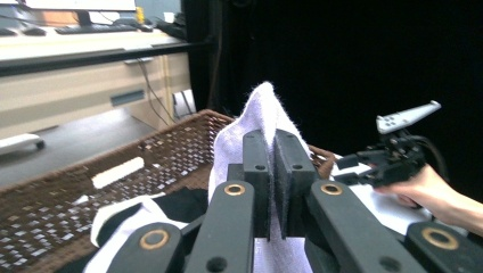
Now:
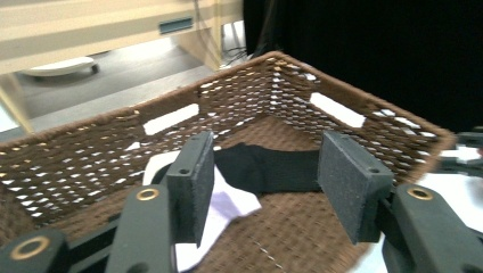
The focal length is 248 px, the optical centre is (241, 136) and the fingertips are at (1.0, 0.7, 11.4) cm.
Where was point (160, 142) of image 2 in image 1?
[108, 194]
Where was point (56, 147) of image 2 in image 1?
[4, 205]
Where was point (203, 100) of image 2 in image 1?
[147, 153]
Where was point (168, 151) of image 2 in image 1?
[115, 202]
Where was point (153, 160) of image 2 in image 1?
[101, 212]
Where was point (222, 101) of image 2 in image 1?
[165, 154]
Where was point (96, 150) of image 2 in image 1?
[44, 206]
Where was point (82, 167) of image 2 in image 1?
[28, 224]
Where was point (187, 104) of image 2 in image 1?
[132, 157]
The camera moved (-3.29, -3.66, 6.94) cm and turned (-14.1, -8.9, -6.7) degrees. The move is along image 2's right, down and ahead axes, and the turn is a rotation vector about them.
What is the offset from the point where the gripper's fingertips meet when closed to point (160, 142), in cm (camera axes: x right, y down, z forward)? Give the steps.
In image 1: (108, 194)
Lens distortion: small
Without the rotation = (108, 194) rotated by (14.1, 8.9, 6.7) degrees = (154, 118)
Disparity in y = 118 − 142 = -24 px
Pixels from centre = 118 − 136 = -18 px
Depth = (focal length × move down − pixels from centre × move ahead) / disparity = (248 × (-3.66) − (-18) × 6.94) / (-24) = (-907.68 − (-124.92)) / (-24) = -782.76 / (-24) = 32.6 cm
Right of the camera ≈ -10.8 cm
Down from the camera ≈ 0.8 cm
Offset = (right, down, depth) − fingertips = (-10.8, 0.8, 32.6) − (1.0, 0.7, 11.4) = (-11.8, 0.1, 21.2) cm
Would closing now pinch that exact spot? no
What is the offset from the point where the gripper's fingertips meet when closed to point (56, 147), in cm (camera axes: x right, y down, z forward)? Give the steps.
In image 1: (4, 205)
Lens distortion: small
Without the rotation = (4, 205) rotated by (14.1, 8.9, 6.7) degrees = (71, 116)
Disparity in y = 116 − 147 = -31 px
Pixels from centre = 116 − 136 = -20 px
Depth = (focal length × move down − pixels from centre × move ahead) / disparity = (248 × (-3.66) − (-20) × 6.94) / (-31) = (-907.68 − (-138.8)) / (-31) = -768.88 / (-31) = 24.8 cm
Right of the camera ≈ -18.8 cm
Down from the camera ≈ 1.1 cm
Offset = (right, down, depth) − fingertips = (-18.8, 1.1, 24.8) − (1.0, 0.7, 11.4) = (-19.8, 0.4, 13.4) cm
Would closing now pinch that exact spot? no
